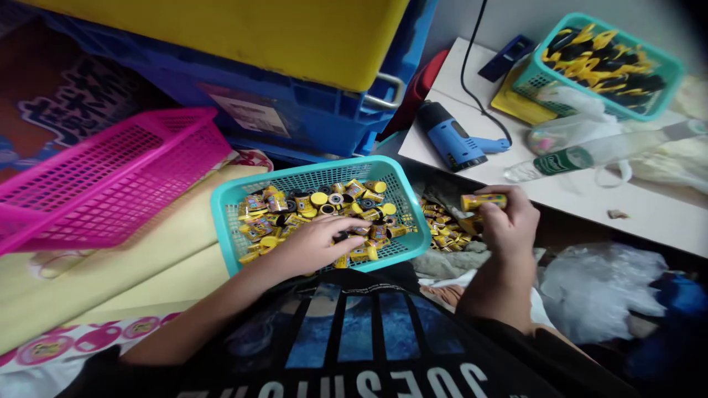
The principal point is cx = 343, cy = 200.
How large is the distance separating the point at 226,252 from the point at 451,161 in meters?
0.518

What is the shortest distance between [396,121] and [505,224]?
2.298ft

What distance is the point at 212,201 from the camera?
29.3 cm

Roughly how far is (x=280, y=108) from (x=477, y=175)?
50.3cm

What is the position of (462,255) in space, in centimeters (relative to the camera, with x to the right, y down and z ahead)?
(37.2, 22.7, 54.3)

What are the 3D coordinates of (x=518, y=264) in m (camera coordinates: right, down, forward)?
(0.216, 0.104, 0.214)

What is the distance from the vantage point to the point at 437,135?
41.1 centimetres

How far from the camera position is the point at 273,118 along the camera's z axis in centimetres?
29.5

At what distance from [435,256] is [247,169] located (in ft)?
1.983

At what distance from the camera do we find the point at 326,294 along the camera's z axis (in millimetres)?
193

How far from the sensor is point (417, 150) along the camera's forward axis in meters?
0.436

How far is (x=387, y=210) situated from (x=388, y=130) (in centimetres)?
54.3

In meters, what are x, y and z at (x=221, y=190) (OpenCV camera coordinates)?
(-0.209, -0.024, 0.296)

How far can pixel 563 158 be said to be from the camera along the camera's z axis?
35.1 centimetres

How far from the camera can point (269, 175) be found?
1.042 ft

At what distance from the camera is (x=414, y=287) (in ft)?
1.334

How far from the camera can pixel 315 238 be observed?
197mm

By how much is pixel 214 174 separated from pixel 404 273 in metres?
0.523
